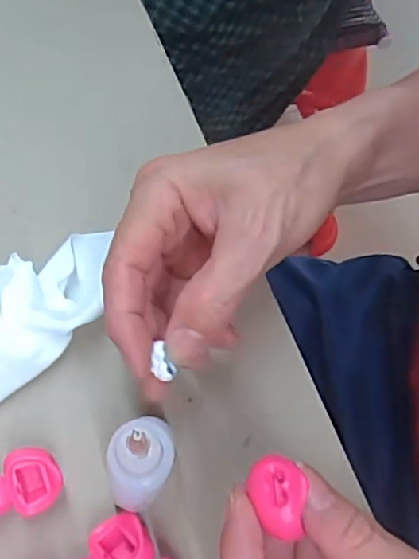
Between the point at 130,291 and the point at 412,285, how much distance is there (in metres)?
0.27

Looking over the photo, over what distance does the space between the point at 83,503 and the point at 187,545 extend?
0.05 metres

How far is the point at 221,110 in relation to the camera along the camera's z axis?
67.8 centimetres

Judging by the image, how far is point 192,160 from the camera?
0.24 m

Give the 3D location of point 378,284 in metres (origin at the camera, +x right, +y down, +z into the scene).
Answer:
(0.111, 0.002, 0.434)

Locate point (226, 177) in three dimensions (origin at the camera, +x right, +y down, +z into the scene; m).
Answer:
(0.005, -0.040, 0.231)

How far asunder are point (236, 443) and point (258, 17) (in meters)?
0.43

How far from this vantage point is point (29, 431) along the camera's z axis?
10.39 inches

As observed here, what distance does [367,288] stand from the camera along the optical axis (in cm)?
43.0

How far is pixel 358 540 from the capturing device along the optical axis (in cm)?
20.1

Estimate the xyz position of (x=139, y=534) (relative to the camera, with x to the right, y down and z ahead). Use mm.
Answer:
(-28, 96, 234)

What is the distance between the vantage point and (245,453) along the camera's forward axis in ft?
0.89

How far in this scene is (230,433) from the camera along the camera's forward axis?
0.27 m

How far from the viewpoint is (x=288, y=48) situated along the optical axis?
0.64 meters

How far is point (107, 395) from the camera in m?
0.27
